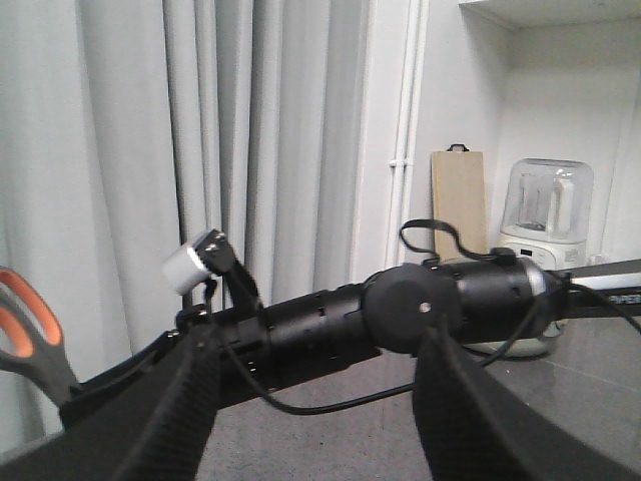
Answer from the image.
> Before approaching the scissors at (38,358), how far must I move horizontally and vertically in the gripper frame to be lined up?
left by 168 mm and down by 112 mm
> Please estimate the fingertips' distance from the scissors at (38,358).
256 mm
